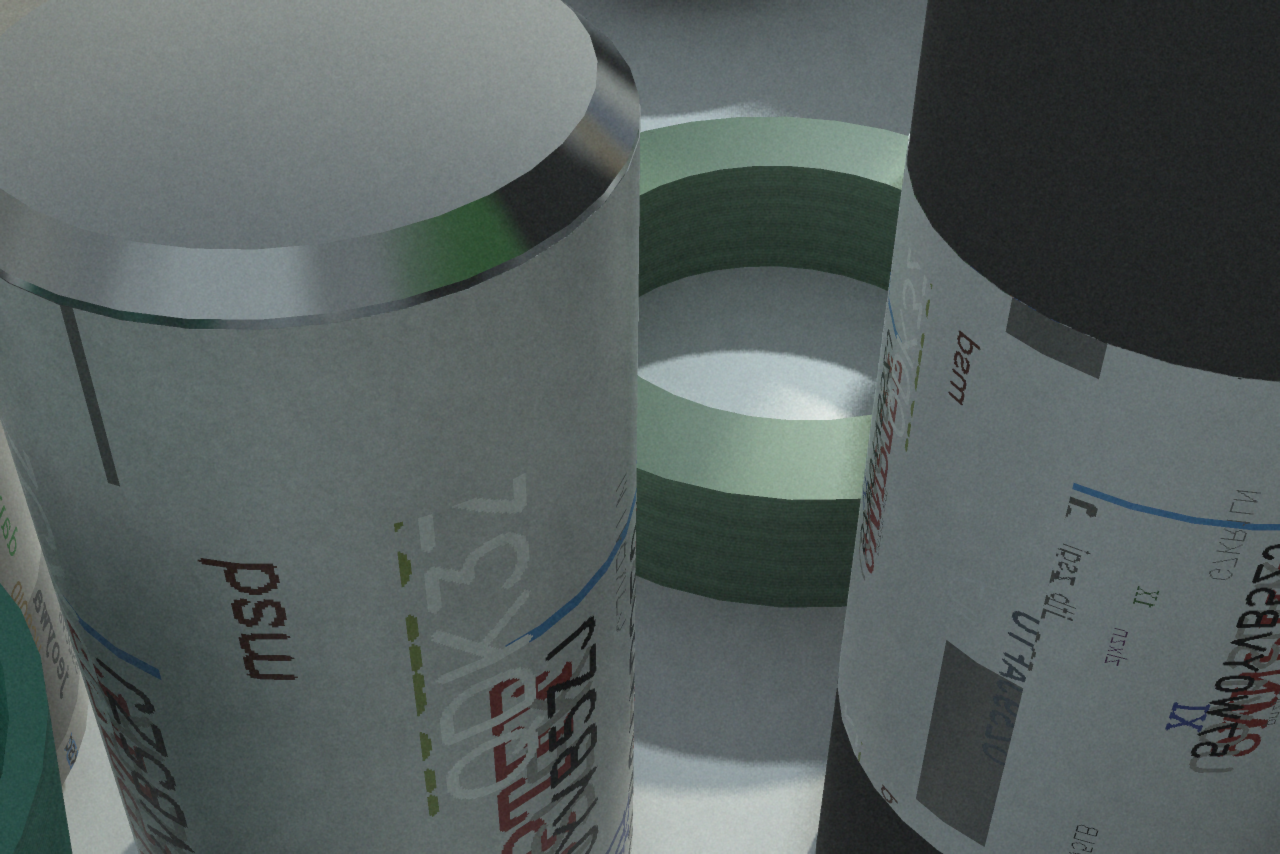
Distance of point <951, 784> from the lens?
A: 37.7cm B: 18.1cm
B: 18.1cm
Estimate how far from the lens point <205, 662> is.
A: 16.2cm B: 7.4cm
A: 16.2cm
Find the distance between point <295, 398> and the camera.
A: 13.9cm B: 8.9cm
A: 13.9cm
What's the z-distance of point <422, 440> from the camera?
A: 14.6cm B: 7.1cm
A: 14.6cm
